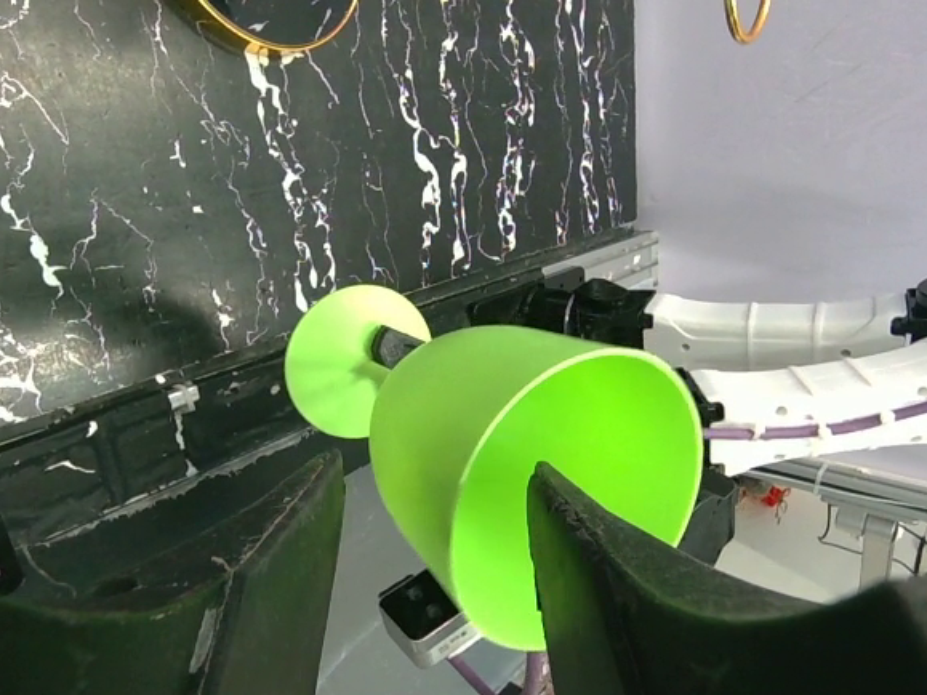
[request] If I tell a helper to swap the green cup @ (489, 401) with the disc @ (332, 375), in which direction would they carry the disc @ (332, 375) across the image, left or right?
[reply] right
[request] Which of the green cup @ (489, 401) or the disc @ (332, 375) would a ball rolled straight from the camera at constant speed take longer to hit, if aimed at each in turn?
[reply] the disc
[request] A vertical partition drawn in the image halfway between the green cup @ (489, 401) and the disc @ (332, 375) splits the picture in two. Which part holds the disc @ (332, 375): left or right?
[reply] left
